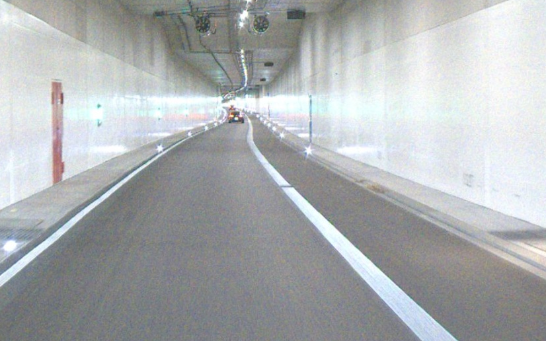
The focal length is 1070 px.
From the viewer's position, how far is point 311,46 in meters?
51.1

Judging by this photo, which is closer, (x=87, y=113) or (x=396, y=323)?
(x=396, y=323)

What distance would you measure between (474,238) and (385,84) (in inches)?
539

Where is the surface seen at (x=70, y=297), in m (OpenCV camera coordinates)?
(-1.70, 1.01, 8.94)

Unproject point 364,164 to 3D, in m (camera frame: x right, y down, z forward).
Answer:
(2.57, -0.16, 30.26)

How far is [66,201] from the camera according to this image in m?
18.0

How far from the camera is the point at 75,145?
23922 mm

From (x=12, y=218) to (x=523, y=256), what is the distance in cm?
705

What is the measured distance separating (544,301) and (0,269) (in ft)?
16.8

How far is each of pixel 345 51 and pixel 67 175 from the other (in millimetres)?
15244

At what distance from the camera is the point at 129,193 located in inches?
790

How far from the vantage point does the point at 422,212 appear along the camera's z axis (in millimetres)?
17306

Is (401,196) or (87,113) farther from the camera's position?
(87,113)

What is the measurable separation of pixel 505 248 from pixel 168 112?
160 ft

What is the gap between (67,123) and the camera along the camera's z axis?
901 inches

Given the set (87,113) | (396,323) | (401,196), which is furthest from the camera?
(87,113)

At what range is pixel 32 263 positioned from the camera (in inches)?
428

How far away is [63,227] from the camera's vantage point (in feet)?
46.7

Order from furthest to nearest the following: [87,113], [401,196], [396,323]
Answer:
[87,113] > [401,196] > [396,323]

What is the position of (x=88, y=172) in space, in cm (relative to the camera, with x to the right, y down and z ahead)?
(-453, 3, 2600)

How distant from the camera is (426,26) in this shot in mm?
21788

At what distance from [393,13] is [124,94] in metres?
13.5
